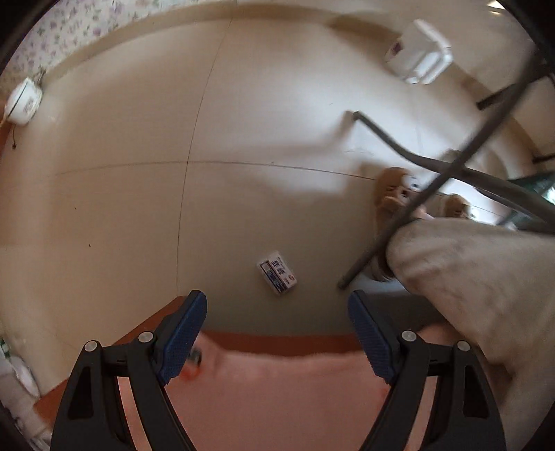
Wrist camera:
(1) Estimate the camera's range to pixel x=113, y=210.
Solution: 11.4 in
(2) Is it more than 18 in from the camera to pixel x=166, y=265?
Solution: no
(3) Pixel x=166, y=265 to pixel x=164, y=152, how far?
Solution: 7.1 in
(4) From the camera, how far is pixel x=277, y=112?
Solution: 11.7 in
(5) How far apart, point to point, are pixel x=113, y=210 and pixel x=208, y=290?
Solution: 8.8 in
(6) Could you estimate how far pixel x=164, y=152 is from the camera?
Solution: 11.6 in
